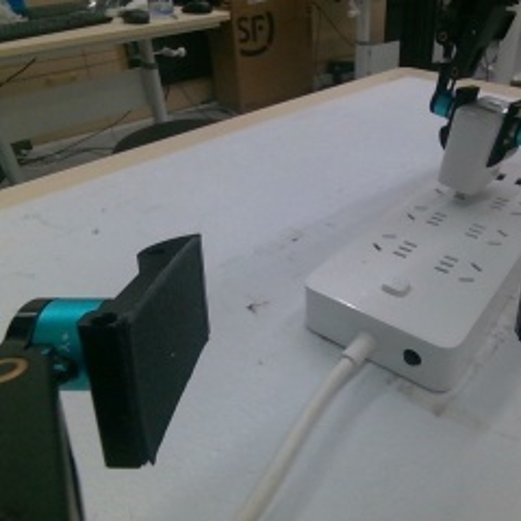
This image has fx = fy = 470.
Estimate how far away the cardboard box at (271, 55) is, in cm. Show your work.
Physical size ~ 58.2 cm
Endpoints: (213, 55), (311, 55)
Size in the image = 311 - 213 = 98 px
Distance = focal length * physical size / size in the image = 470 * 58.2 / 98 = 279.1 cm
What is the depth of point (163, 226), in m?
0.356
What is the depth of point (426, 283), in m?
0.246
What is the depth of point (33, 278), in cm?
30.4
